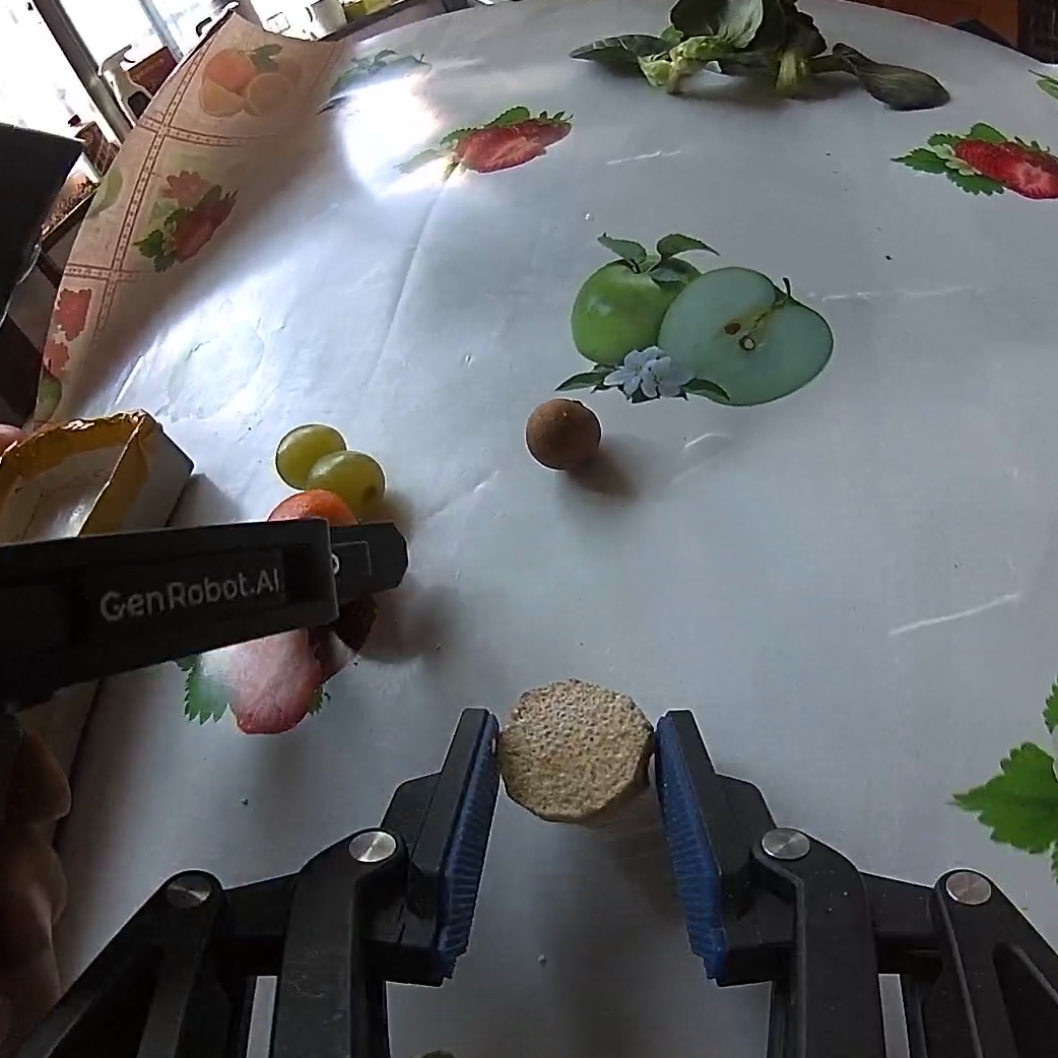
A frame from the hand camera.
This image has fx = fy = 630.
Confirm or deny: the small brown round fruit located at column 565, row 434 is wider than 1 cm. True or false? True.
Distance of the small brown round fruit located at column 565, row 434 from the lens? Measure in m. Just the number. 0.175
